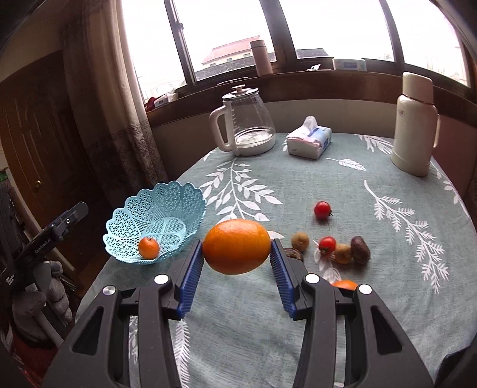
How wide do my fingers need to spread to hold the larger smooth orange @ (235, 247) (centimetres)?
~4.2 cm
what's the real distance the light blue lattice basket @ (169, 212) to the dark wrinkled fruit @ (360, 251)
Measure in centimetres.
~36.6 cm
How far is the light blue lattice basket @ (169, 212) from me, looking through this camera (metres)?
~0.388 m
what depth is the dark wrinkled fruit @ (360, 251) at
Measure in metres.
~0.188 m
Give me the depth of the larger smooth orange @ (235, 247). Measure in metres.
~0.104 m
